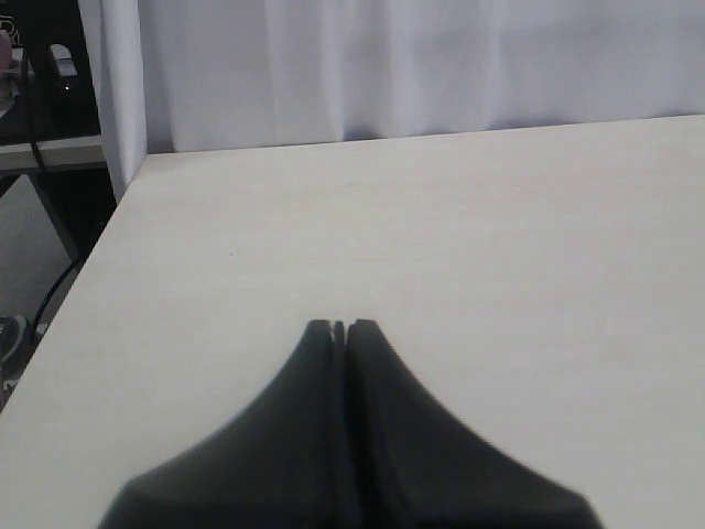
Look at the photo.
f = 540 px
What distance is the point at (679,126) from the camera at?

63.4 cm.

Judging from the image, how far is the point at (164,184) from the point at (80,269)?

15.1 cm.

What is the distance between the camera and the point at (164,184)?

60.9 cm.

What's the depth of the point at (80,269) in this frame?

49.2 cm.

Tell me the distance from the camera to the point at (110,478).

30.7 cm.

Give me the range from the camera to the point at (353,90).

63.6 cm.

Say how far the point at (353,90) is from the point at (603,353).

40.9 cm.

